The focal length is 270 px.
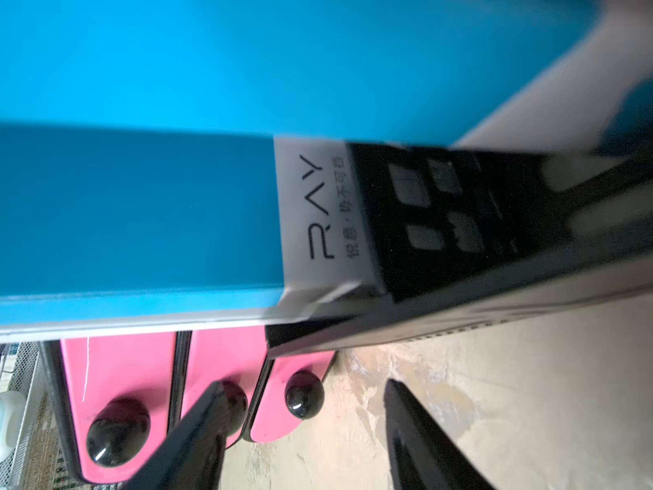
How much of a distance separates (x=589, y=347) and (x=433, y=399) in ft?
0.26

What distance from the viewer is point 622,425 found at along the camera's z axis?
10.0 centimetres

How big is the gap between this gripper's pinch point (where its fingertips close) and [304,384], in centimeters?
11.9

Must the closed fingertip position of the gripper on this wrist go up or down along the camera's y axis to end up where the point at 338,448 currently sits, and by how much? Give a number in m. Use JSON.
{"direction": "down", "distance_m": 0.108}

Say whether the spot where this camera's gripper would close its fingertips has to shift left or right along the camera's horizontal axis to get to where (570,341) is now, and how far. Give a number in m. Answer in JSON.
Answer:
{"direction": "right", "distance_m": 0.098}

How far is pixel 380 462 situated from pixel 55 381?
0.20 meters

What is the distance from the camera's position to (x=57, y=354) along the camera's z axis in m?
0.12

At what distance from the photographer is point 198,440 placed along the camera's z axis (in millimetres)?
69

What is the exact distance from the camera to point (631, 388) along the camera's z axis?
0.10 meters

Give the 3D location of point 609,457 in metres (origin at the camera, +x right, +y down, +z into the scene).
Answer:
(0.095, 0.067, 0.102)

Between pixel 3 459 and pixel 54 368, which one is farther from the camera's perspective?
pixel 3 459

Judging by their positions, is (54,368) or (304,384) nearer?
(54,368)

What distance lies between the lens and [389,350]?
7.40 inches

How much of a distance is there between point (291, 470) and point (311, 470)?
53mm

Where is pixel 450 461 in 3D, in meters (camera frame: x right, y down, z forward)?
(0.027, 0.045, 0.065)

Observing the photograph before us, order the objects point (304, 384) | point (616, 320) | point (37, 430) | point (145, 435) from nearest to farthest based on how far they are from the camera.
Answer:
point (616, 320), point (145, 435), point (304, 384), point (37, 430)

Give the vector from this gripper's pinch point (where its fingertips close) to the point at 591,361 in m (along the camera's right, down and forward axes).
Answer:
(0.101, -0.011, 0.012)

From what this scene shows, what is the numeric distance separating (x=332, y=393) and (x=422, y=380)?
102mm

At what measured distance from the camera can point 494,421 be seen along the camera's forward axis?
5.21 inches

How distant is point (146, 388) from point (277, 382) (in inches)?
3.50

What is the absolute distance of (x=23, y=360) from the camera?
494 mm

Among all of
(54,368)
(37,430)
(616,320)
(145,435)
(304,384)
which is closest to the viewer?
(616,320)

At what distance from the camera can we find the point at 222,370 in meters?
0.17

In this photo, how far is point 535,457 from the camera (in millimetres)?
119

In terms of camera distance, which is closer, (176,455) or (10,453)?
(176,455)

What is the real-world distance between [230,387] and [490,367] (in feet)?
0.49

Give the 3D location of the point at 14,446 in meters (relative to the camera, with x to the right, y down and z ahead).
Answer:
(-0.539, 0.324, 0.434)
